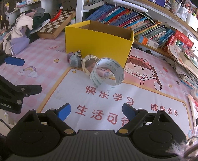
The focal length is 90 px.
What is the depth value of the box at pixel (x=99, y=41)?
A. 6.2 inches B. 10.8 inches
B
distance camera the point at (x=73, y=108)
A. 8.1 inches B. 1.9 inches C. 16.4 inches D. 4.0 inches
A
Find which of the point at (x=144, y=69) and the point at (x=96, y=79) lies farther from the camera.
A. the point at (x=96, y=79) B. the point at (x=144, y=69)
B
For the log: distance between the point at (x=144, y=69) and the point at (x=47, y=65)?
A. 10.2 inches B. 23.0 inches C. 34.5 inches D. 15.3 inches
D
please estimate depth for the point at (x=25, y=36)
A. 15.5 inches B. 10.8 inches
A
The point at (x=151, y=89): less than 5.7 inches from camera?
A. Yes B. No
B
What's the distance to the point at (x=149, y=66) from the camera position?
A. 7.4 inches B. 31.2 inches C. 64.0 inches D. 15.2 inches
D
How far is the box at pixel (x=99, y=41) away from the point at (x=25, y=36)?
A. 19.1 inches B. 3.0 inches C. 5.6 inches D. 10.3 inches
A
